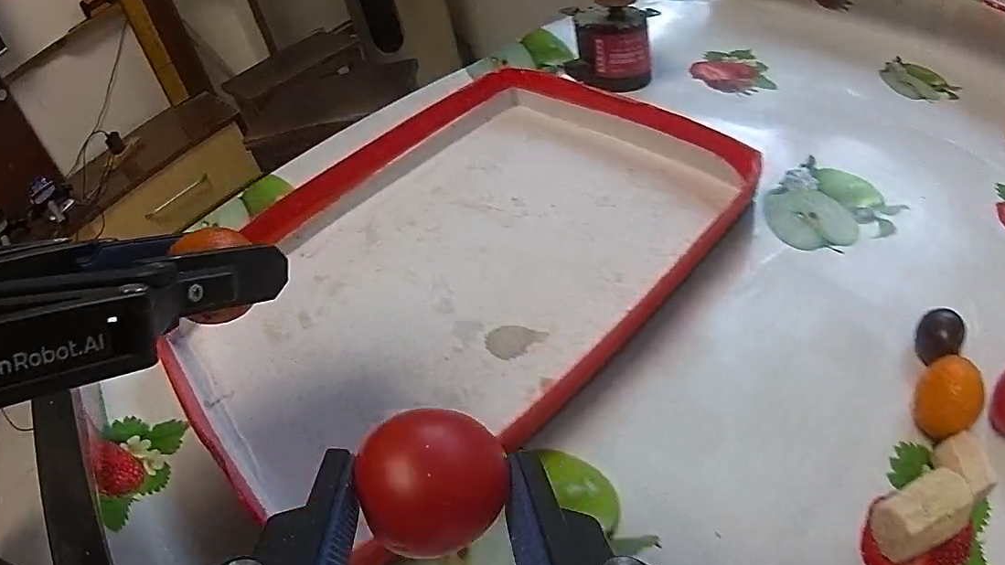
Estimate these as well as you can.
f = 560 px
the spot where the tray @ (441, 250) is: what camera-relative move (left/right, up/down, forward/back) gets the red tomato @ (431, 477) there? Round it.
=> right by 1 centimetre, then up by 7 centimetres, then forward by 20 centimetres
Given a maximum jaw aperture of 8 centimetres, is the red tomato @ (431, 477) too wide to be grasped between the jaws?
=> nope
